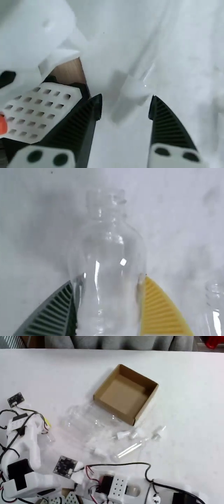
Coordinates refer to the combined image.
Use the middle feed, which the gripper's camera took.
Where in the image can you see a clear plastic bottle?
(107,252)

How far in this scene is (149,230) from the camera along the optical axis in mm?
133

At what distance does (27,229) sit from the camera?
0.123m

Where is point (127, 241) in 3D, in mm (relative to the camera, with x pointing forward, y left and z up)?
(140, -12, 8)

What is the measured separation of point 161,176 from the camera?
127 mm

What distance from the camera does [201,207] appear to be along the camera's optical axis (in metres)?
0.135

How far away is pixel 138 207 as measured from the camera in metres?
0.129

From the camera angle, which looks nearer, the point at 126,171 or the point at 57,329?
the point at 57,329

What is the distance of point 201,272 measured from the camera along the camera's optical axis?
0.145 meters

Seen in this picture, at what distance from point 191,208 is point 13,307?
0.148 metres

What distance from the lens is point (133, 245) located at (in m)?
0.142

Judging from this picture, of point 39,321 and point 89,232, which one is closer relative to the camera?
point 39,321

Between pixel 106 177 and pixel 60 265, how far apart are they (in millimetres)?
69

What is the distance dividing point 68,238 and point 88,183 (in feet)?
0.131

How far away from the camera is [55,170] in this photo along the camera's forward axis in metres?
0.118

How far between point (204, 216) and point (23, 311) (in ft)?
0.493

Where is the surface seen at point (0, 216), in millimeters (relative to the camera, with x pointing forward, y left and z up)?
(120, 74, 24)
